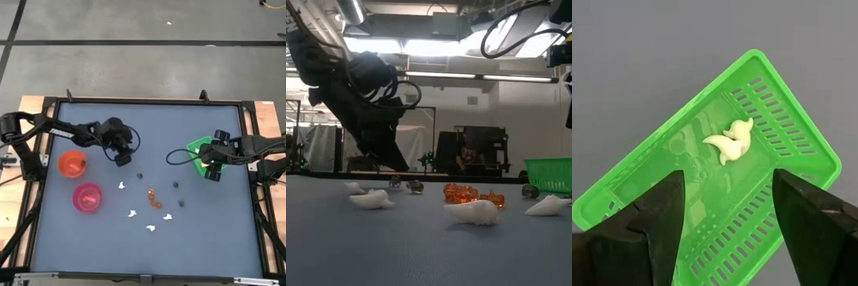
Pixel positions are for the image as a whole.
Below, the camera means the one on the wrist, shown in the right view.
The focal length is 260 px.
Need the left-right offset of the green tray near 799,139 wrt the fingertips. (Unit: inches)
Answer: About 2.5 inches to the right, I think.
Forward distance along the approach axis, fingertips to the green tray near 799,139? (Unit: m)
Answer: It's 0.089 meters.
